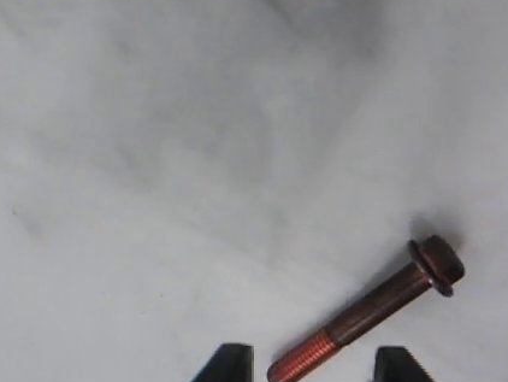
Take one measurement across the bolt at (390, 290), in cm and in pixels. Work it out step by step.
Real size ≈ 6.3 cm
Edges: (289, 348), (456, 253)
Size in the image = sqrt((456 - 289)^2 + (348 - 253)^2) = 192 px
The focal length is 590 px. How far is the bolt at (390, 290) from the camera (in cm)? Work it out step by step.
Depth = focal length * real size / size in the image = 590 * 6.3 / 192 = 19.4 cm
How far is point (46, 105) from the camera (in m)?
0.170
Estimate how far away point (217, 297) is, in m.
0.191
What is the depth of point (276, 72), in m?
0.167
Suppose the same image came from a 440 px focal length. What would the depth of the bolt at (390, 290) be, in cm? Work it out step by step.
Depth = focal length * real size / size in the image = 440 * 6.3 / 192 = 14.4 cm
